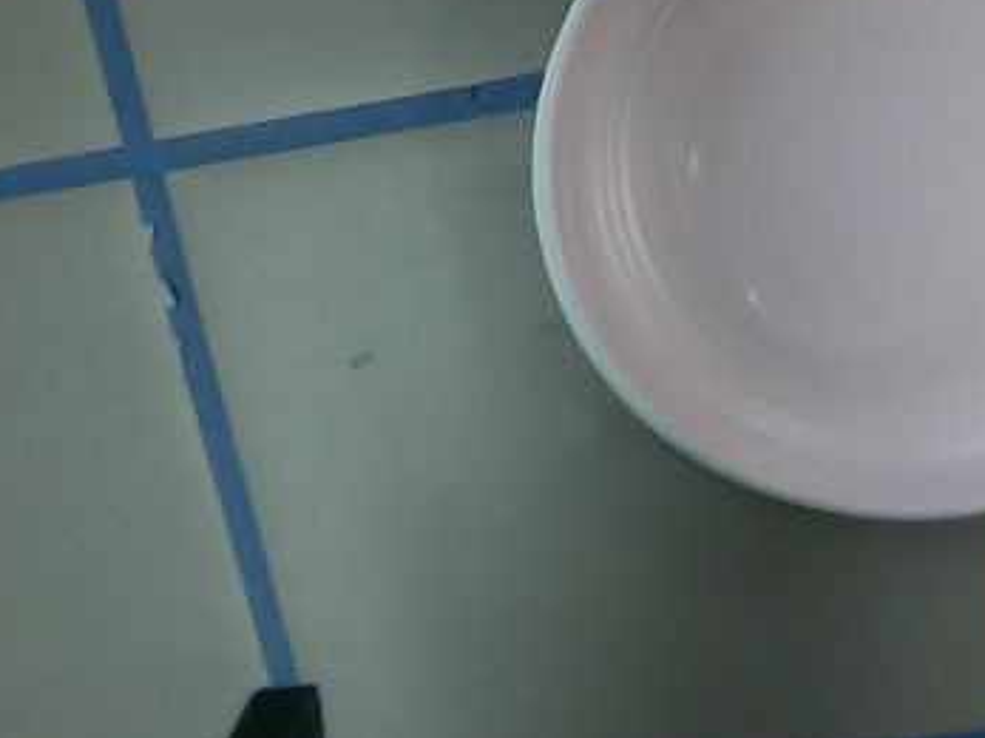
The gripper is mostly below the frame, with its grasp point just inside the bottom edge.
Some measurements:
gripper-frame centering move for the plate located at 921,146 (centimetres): 7 to the right, 6 up
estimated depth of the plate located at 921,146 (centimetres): 38
